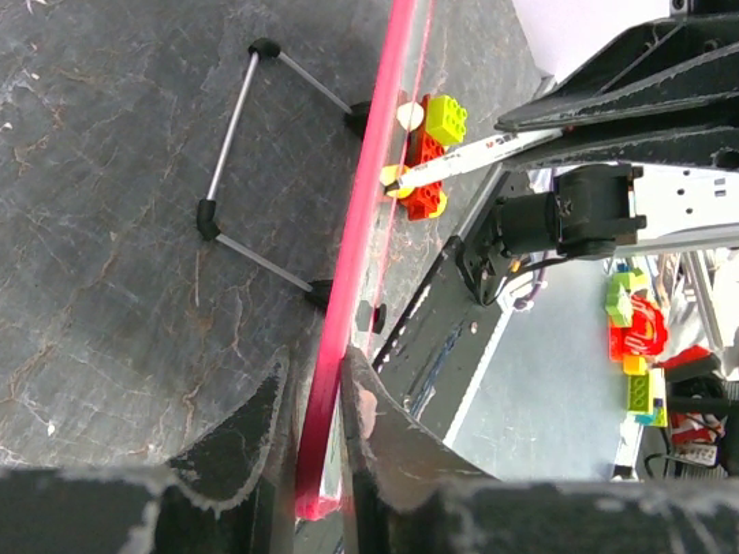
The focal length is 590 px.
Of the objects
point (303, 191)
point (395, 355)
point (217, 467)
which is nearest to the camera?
point (217, 467)

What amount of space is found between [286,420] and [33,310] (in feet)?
0.78

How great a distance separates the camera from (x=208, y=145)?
0.37m

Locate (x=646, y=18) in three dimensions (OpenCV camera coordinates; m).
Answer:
(0.341, -0.320, 0.756)

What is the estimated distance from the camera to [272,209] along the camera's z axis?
410 millimetres

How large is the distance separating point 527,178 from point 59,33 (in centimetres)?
56.0

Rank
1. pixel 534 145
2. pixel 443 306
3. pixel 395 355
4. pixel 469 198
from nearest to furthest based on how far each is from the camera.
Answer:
pixel 534 145 < pixel 395 355 < pixel 443 306 < pixel 469 198

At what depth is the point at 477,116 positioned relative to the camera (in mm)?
663

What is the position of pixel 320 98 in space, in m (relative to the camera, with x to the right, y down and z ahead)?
(-0.039, -0.139, 0.461)

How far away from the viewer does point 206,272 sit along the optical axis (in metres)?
0.36

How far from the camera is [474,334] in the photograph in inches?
24.00

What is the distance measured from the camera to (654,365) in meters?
1.03

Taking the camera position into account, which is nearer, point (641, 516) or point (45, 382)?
point (641, 516)

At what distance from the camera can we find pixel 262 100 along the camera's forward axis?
0.41 metres

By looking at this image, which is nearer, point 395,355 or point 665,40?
point 665,40

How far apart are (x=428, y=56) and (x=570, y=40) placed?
304 mm

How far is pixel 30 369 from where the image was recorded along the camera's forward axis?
27.5 cm

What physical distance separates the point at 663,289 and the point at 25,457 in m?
1.16

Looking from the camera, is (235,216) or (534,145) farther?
(235,216)

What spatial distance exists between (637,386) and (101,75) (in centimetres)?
92.2

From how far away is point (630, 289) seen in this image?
966 millimetres

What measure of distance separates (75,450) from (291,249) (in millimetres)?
196

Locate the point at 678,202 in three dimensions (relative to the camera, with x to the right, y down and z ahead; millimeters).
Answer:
(278, -67, 556)
